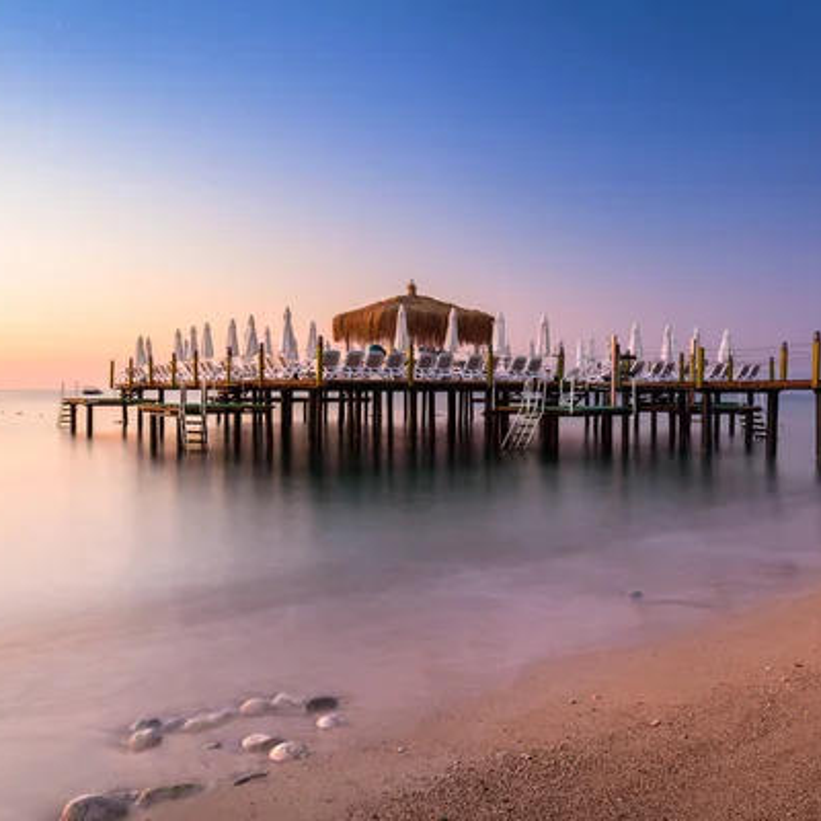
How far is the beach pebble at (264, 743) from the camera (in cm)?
358.4
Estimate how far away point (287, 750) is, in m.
3.475
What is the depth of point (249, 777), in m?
3.254
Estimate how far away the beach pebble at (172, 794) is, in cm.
312.7
